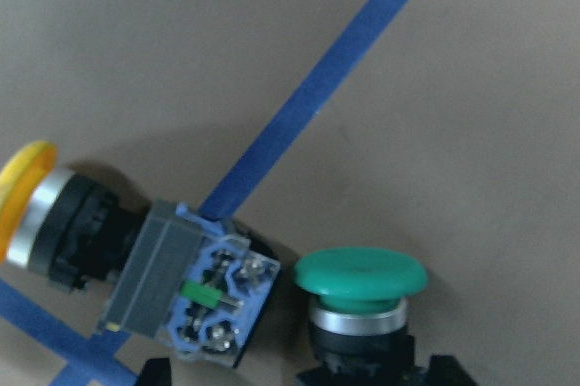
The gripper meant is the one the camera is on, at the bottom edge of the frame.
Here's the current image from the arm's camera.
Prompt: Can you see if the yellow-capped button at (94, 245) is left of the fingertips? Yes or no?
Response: Yes

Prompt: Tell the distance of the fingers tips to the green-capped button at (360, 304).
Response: About 4.8 centimetres

